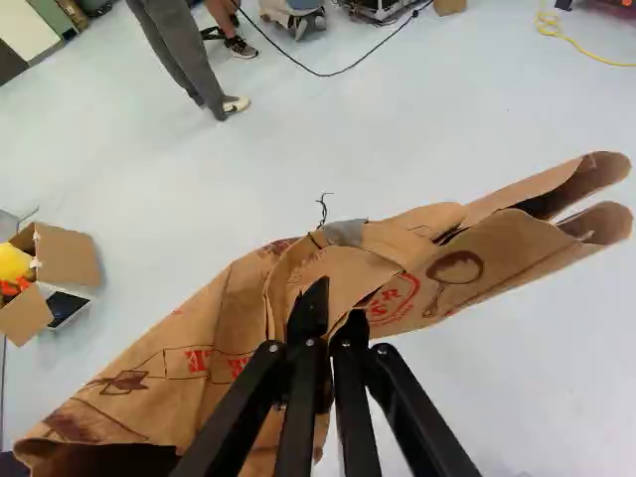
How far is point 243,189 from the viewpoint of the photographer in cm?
132.4

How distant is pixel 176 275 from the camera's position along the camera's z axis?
1.162m

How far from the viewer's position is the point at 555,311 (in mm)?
785

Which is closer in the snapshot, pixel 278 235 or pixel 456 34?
pixel 278 235

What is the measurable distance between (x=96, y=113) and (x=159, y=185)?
152.1 cm

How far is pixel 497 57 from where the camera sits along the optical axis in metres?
1.404

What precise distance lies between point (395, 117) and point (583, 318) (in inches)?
47.89

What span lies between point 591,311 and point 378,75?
1.639 metres

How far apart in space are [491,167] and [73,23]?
6.905 metres

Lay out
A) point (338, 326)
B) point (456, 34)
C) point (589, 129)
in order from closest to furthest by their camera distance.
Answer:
point (338, 326) → point (589, 129) → point (456, 34)

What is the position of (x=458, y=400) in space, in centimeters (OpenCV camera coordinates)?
(41.0, 47.8, 73.5)

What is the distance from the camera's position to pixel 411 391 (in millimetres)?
103

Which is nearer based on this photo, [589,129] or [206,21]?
[589,129]

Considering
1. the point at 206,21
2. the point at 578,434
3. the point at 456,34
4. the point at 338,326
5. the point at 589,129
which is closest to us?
the point at 338,326

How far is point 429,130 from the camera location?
1247 mm

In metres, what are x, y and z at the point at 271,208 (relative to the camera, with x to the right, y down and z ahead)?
(-0.285, -0.204, 1.226)

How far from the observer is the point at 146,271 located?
1.211 m

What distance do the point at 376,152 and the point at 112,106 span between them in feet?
8.293

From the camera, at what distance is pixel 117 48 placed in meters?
2.886

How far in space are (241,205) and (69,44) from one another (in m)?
5.521

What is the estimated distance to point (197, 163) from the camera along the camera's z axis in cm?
150.8

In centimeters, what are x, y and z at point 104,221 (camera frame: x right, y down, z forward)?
(-137.4, -16.5, 145.2)

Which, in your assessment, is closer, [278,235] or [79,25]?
[278,235]
